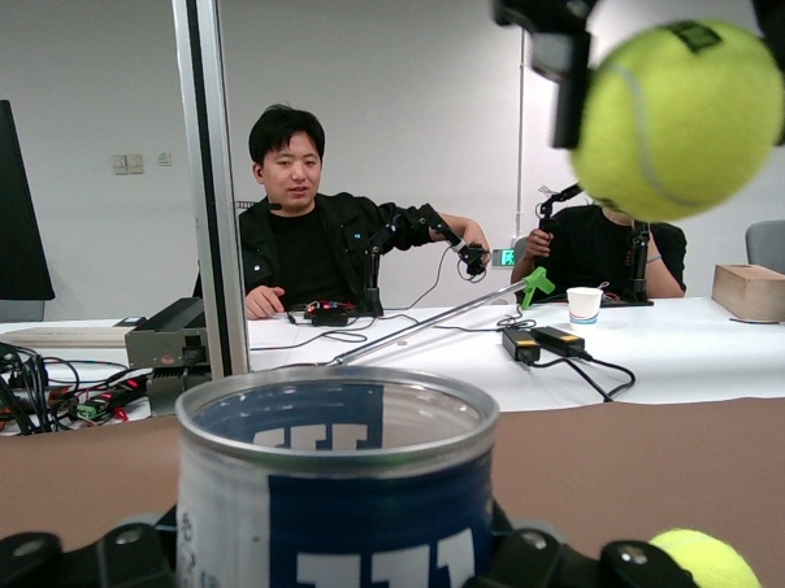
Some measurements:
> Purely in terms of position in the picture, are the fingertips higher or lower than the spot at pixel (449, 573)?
higher
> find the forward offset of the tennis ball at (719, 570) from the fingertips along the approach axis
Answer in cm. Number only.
12.6
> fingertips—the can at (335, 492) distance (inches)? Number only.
3.2
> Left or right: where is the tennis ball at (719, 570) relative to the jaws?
right
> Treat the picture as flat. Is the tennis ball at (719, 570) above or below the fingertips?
below
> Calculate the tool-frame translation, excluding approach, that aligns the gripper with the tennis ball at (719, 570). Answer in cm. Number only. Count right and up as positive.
(21.3, -10.0)
